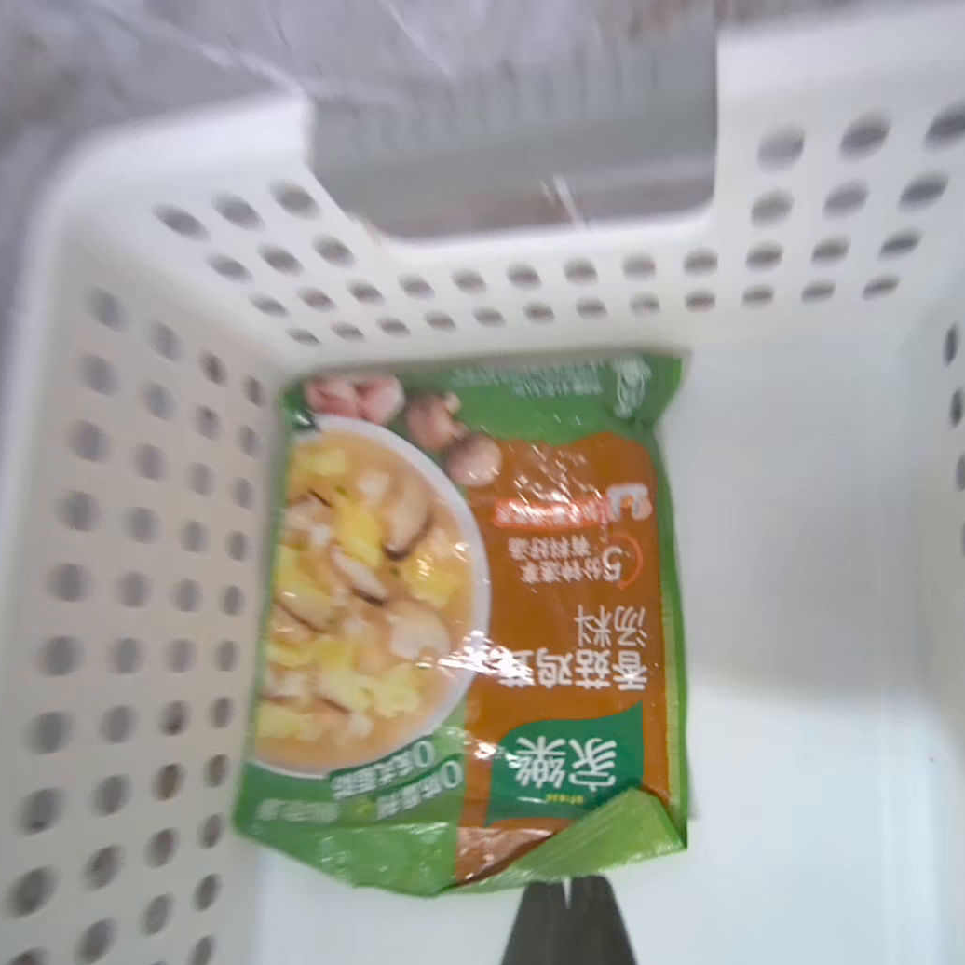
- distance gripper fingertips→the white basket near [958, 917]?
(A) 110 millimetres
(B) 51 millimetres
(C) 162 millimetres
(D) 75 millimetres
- (A)
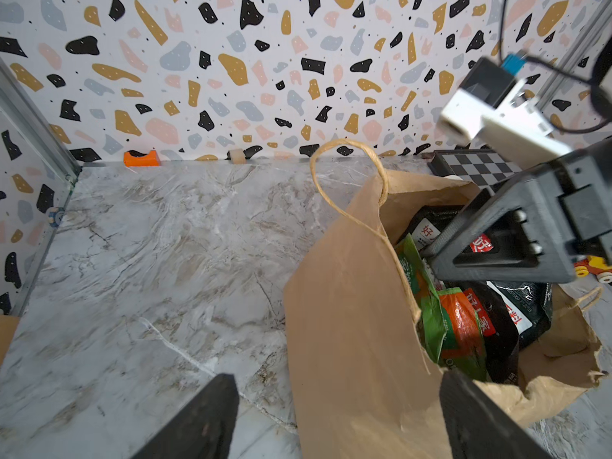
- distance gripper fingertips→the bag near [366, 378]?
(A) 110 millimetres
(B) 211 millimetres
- (A)
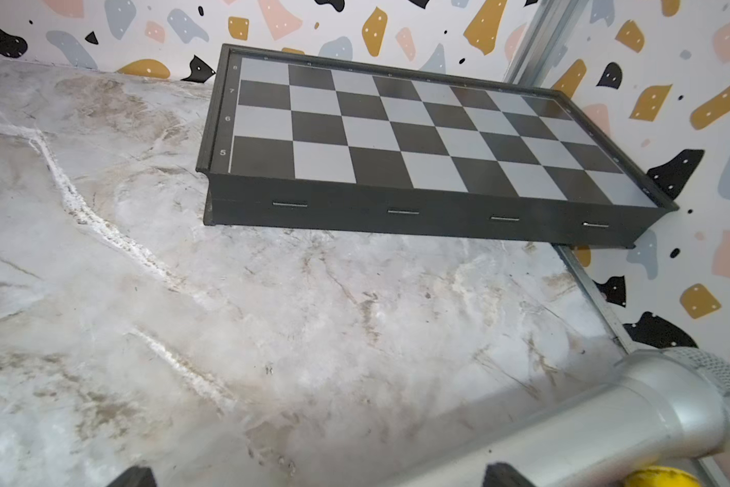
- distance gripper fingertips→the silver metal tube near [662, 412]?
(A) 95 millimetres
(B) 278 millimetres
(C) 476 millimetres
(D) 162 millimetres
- (D)
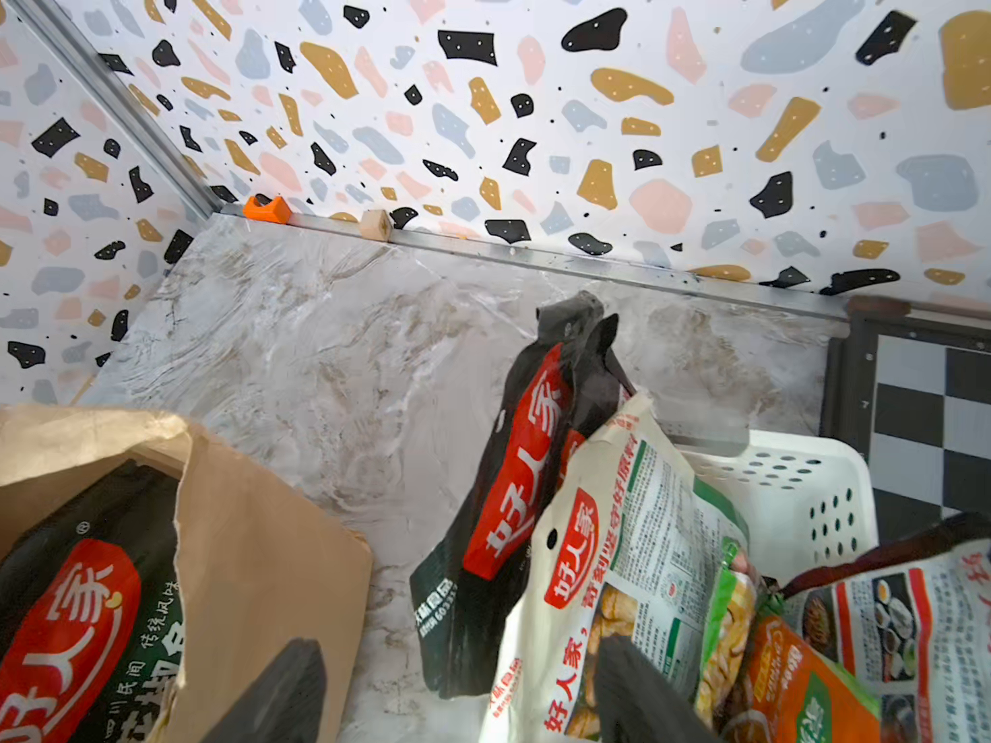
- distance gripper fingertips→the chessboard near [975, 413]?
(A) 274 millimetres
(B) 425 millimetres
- (B)
